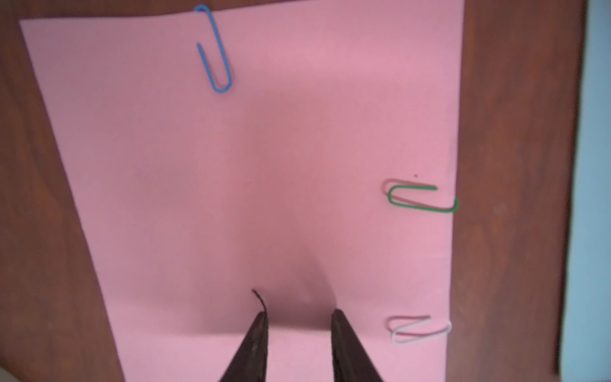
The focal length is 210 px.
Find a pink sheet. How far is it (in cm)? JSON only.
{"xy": [231, 165], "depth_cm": 8.9}
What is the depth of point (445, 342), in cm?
10.0
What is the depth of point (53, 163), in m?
0.090
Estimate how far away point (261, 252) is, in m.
0.094
